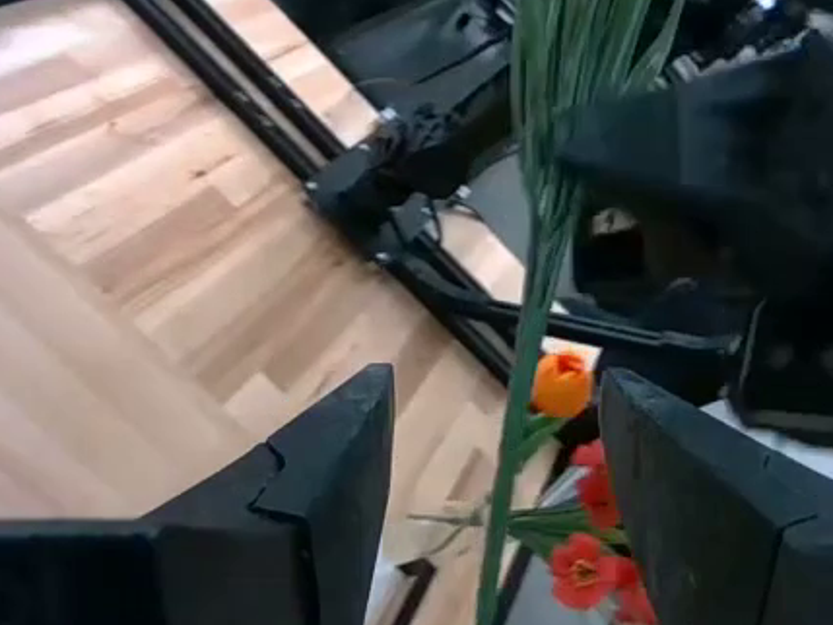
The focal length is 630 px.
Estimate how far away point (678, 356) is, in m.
0.603
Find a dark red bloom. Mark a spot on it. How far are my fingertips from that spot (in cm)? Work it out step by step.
Where the fingertips would meet: pixel (507, 399), depth ≈ 11.0 cm
Dark red bloom: pixel (585, 567), depth ≈ 32.5 cm
Forward = object depth - fingertip depth = 32.5 - 11.0 = 21.5 cm
Right of the fingertips ≈ 6.1 cm
Down from the fingertips ≈ 12.5 cm
Total distance = √(forward² + right² + down²) = √(21.5² + 6.1² + 12.5²) = 25.6 cm
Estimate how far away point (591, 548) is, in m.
0.327
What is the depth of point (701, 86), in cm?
16.2
